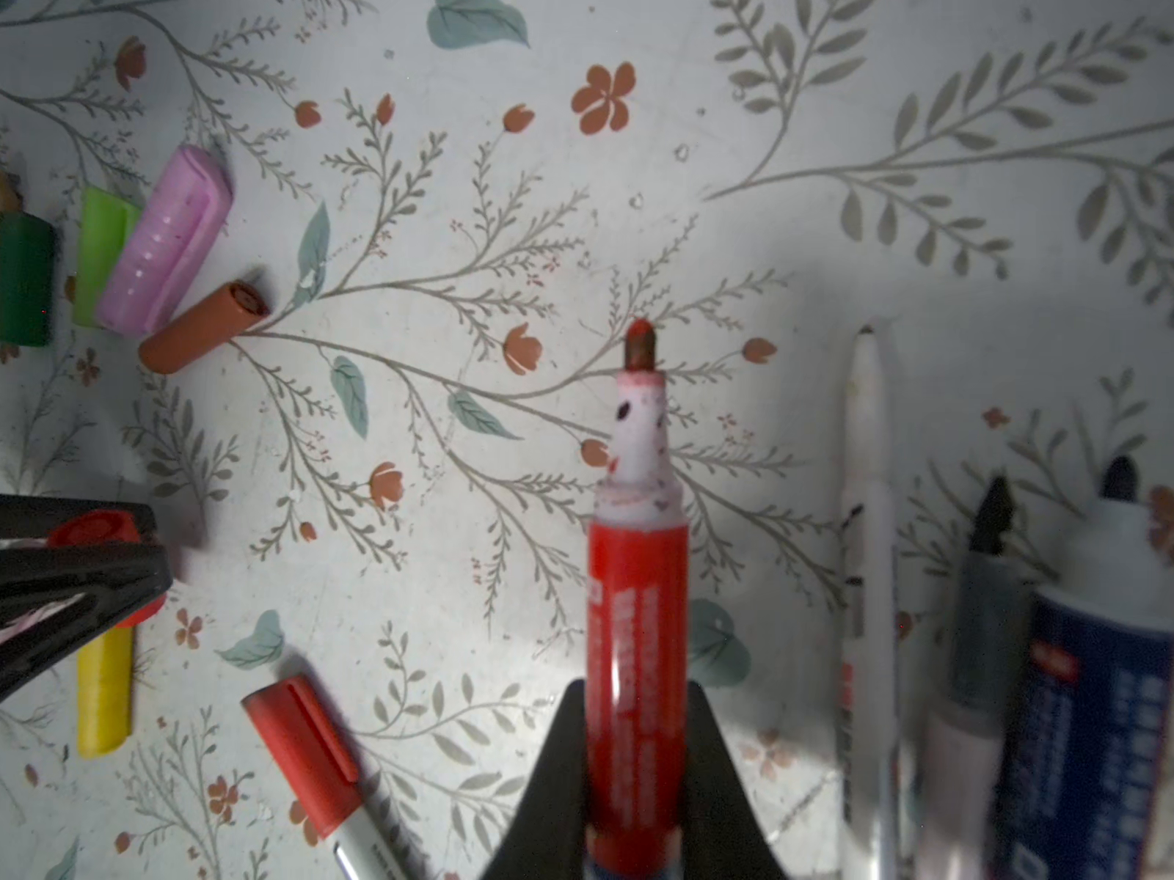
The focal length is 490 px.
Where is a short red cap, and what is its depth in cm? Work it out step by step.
Location: (293, 725)
Edges: (271, 685), (346, 817)
Span in the image = √((346 - 271)² + (817 - 685)²) = 152 px
True span ≈ 3.9 cm
Distance from the camera = focal length · true span / span in the image = 490 · 3.9 / 152 = 12.6 cm
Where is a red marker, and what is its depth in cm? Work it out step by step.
Location: (636, 664)
Edges: (588, 597), (686, 599)
Span in the image = √((686 - 588)² + (599 - 597)²) = 98 px
True span ≈ 1.2 cm
Distance from the camera = focal length · true span / span in the image = 490 · 1.2 / 98 = 6.0 cm
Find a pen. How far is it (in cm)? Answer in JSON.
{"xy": [866, 496], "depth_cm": 9.7}
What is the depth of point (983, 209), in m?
0.098
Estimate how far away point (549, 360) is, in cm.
12.4
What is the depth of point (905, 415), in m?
0.102
